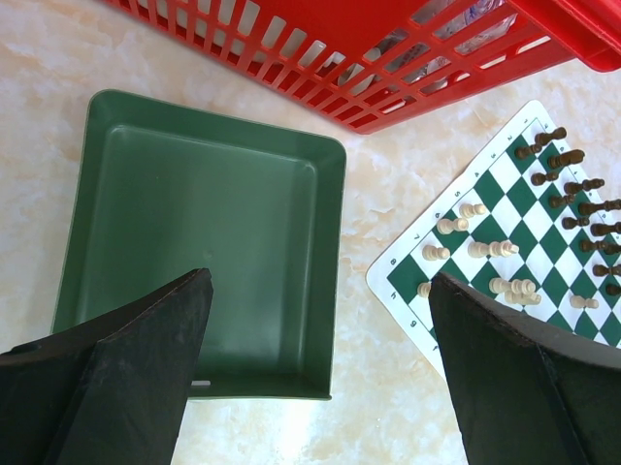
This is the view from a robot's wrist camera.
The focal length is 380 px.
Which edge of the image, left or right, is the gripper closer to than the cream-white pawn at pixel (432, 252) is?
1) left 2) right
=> 1
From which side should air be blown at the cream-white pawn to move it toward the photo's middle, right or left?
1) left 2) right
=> 2
